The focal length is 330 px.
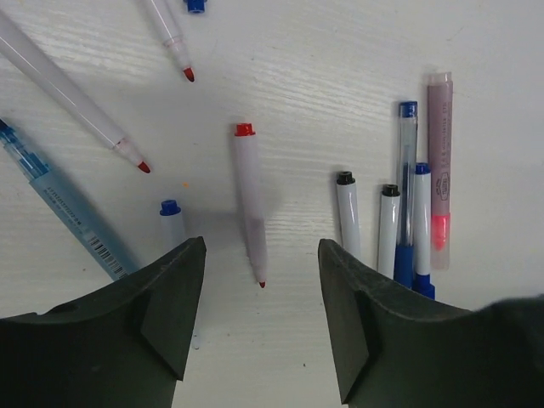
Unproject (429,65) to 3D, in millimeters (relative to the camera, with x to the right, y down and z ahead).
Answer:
(82, -76, 174)

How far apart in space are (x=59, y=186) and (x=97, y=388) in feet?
0.32

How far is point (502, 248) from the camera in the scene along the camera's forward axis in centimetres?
23.5

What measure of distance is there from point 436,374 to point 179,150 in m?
0.13

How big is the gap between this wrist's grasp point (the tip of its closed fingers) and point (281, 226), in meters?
0.03

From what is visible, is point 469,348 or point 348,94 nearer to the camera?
point 469,348

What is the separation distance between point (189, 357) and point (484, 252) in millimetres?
207

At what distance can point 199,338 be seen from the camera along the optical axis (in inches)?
7.20

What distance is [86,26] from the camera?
12.6 cm

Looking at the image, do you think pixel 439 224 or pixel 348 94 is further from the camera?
pixel 439 224

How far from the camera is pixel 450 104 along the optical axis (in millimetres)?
177

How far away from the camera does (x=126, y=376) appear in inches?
2.88

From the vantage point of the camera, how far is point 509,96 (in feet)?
0.64

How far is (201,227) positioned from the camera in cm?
16.5

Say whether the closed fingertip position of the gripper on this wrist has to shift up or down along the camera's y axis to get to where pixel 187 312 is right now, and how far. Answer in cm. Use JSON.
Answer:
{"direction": "down", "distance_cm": 2.1}

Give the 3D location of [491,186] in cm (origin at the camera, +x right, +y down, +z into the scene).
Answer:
(14.1, -1.4, 21.3)

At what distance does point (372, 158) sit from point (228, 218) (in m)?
0.09

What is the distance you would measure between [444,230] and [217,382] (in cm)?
16.4

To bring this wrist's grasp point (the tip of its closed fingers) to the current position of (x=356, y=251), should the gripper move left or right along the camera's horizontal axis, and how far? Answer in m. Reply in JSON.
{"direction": "right", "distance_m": 0.053}

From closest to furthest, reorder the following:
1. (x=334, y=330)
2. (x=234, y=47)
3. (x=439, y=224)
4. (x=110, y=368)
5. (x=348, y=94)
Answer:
(x=110, y=368) < (x=334, y=330) < (x=234, y=47) < (x=348, y=94) < (x=439, y=224)

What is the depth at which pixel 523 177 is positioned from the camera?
21.9cm

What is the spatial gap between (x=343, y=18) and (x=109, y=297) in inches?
5.95

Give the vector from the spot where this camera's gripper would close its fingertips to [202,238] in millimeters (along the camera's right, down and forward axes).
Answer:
(-27, -3, 1)

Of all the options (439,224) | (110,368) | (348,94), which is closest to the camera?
(110,368)

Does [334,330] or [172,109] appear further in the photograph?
[172,109]

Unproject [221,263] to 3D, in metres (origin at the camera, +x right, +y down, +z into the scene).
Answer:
(-0.028, 0.028, 0.174)

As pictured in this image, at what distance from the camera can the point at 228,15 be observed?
0.14m
